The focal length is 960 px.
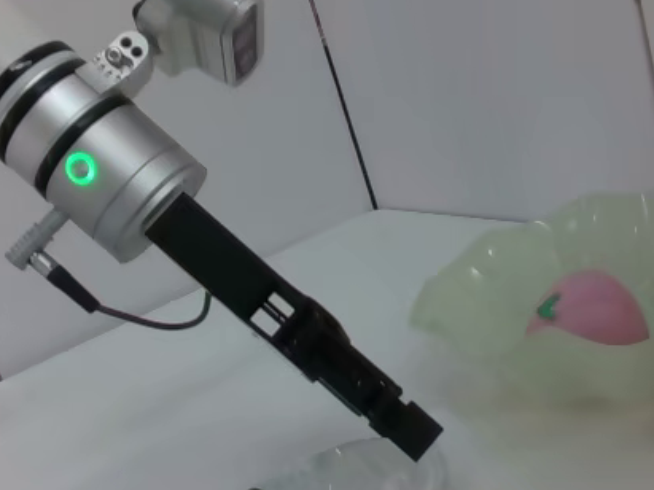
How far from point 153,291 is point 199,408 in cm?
28.5

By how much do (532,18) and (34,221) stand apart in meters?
0.463

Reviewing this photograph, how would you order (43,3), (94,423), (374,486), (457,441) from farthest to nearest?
(43,3)
(94,423)
(457,441)
(374,486)

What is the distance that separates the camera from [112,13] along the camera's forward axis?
86.6 cm

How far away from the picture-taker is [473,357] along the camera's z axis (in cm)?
53.9

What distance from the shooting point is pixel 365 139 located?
0.959m

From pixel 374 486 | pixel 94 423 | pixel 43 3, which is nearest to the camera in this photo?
pixel 374 486

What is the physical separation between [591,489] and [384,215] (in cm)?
57.7

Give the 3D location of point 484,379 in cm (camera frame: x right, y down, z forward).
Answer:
(9.2, 7.9, 56.0)

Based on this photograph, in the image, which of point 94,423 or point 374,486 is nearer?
point 374,486

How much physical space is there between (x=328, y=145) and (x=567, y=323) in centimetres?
51.4

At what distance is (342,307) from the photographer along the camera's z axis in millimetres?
758

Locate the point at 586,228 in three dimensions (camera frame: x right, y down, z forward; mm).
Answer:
(166, -11, 612)

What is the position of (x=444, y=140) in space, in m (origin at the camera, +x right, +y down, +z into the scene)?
(0.104, -0.092, 0.847)

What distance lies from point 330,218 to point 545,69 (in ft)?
1.122

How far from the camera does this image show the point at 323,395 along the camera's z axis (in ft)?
2.005

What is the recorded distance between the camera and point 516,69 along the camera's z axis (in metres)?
0.727

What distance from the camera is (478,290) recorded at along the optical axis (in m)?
0.583

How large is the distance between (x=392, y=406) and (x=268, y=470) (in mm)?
167

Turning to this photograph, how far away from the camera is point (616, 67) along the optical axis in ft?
2.109

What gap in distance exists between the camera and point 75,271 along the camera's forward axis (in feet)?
2.924

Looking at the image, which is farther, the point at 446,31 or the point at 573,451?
the point at 446,31

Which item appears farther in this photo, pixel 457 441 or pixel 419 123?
pixel 419 123
